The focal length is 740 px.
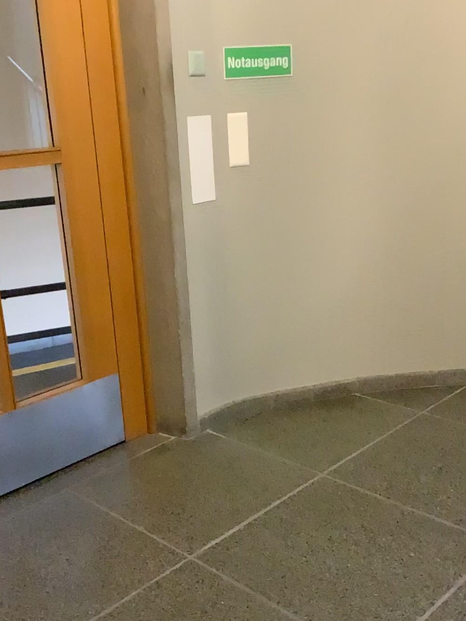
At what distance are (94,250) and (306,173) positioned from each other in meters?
0.98

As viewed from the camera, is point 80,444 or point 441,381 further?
point 441,381

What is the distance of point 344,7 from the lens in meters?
3.06

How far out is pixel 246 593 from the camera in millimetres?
2090

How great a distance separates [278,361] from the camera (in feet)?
11.1

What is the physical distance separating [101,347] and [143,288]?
11.8 inches

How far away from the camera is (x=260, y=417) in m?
3.27

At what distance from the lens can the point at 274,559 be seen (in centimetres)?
225

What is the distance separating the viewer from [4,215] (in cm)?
356

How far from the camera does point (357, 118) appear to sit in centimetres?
319

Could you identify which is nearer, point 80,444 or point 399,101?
point 80,444

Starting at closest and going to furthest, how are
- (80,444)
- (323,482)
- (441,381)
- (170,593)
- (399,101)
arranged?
(170,593) < (323,482) < (80,444) < (399,101) < (441,381)

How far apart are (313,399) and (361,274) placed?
61cm

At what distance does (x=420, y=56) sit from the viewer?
3.17 metres

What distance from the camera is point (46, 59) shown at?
256cm

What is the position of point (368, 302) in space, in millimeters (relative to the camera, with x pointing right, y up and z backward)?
(625, 36, -3435)

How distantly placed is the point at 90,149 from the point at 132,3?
0.54 meters

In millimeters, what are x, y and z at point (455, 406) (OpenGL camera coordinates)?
(984, -426, -3292)

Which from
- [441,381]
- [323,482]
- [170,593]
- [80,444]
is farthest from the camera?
[441,381]

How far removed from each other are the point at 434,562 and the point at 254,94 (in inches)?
74.7

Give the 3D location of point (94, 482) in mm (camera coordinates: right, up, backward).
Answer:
(-530, -660, -2787)

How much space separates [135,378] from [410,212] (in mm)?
1429
